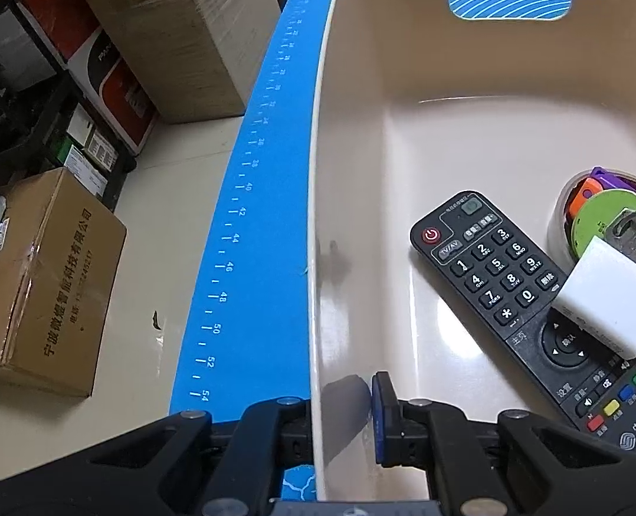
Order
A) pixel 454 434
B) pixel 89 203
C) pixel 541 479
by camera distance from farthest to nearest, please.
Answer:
pixel 89 203, pixel 454 434, pixel 541 479

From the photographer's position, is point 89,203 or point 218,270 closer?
point 218,270

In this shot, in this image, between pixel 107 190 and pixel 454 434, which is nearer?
pixel 454 434

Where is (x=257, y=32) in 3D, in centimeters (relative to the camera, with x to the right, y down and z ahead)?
(-15.7, -55.2, 96.7)

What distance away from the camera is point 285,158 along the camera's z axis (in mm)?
291

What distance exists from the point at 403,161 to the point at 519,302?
116mm

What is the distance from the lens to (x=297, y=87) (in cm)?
32.5

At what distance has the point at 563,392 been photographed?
163 millimetres

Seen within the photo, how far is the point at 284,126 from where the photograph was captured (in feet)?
1.00

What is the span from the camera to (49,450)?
2.386 feet

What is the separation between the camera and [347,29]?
0.18m

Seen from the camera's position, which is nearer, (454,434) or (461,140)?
(454,434)

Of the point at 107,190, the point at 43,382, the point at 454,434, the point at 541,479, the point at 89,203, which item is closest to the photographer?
the point at 541,479

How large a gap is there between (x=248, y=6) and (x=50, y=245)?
26.71 inches

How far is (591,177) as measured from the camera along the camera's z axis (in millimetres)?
193

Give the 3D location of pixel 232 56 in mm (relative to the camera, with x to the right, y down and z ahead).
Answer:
(-195, -445, 886)

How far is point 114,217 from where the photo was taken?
88.1 cm

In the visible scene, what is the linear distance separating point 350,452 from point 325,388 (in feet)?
0.08

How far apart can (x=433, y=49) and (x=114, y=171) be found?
36.32 inches

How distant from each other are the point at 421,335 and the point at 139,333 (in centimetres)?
71.9

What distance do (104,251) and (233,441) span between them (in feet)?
2.88

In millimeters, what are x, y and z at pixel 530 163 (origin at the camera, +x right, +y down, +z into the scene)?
(130, -60, 244)

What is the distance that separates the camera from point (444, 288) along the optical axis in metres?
0.22
